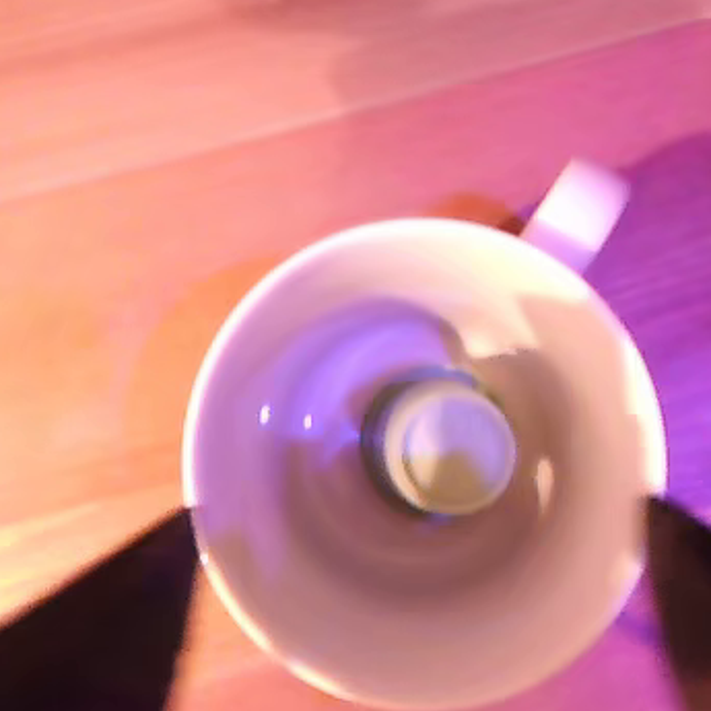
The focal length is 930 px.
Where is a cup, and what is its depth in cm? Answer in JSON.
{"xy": [330, 623], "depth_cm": 17.0}
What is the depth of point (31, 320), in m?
0.239
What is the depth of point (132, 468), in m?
0.234
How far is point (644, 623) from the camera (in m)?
0.228
